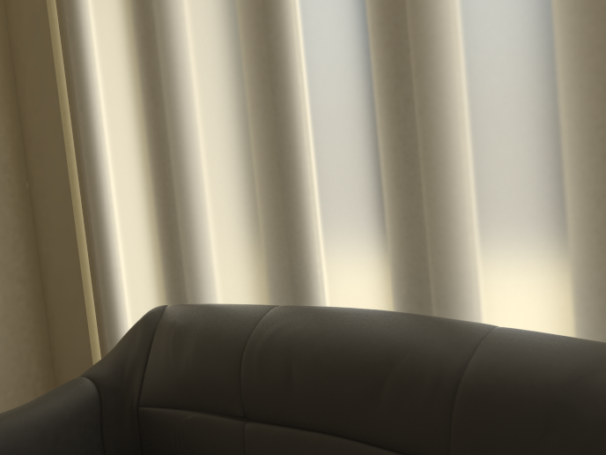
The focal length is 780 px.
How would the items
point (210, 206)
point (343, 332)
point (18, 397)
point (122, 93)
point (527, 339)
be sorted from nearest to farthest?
1. point (527, 339)
2. point (343, 332)
3. point (210, 206)
4. point (122, 93)
5. point (18, 397)

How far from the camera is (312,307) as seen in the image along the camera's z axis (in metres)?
2.39

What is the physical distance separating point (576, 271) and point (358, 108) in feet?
2.61

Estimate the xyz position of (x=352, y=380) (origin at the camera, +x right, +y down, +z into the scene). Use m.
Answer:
(0.13, 0.40, 2.09)

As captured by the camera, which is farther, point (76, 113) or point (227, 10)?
point (76, 113)

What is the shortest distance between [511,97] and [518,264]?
0.45m

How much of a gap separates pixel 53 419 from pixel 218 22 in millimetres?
1463

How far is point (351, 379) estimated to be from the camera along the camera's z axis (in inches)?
82.2

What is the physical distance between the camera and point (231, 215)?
2840mm

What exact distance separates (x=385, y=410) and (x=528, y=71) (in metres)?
0.95

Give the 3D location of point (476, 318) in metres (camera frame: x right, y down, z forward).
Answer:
(0.49, 0.26, 2.29)

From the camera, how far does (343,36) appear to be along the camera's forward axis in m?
2.41

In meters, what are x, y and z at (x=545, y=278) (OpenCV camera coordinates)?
(0.65, 0.13, 2.14)

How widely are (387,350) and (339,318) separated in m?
0.23

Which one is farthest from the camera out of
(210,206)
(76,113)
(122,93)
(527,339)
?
(76,113)

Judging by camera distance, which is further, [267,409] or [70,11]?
[70,11]

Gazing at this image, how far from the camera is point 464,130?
2212mm

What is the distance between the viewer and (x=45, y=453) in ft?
8.18

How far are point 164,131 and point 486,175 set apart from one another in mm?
1336

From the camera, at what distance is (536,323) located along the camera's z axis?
85.7 inches

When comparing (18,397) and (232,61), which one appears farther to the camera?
(18,397)

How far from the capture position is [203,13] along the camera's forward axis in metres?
2.76

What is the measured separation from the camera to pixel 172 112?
116 inches
